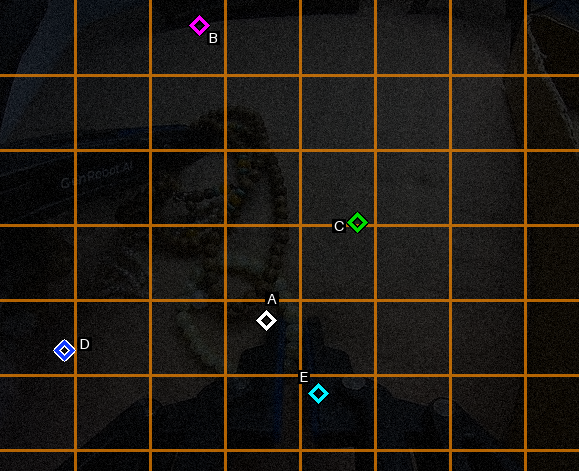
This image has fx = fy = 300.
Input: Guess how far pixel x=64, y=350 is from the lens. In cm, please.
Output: approximately 14 centimetres
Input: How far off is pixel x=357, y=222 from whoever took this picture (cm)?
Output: approximately 14 centimetres
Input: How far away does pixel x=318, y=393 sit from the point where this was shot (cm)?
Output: approximately 7 centimetres
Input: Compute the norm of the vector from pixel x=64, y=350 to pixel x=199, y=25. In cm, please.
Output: approximately 33 centimetres
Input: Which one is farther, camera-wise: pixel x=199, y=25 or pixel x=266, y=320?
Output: pixel x=199, y=25
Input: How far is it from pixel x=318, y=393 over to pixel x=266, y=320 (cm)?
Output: approximately 6 centimetres
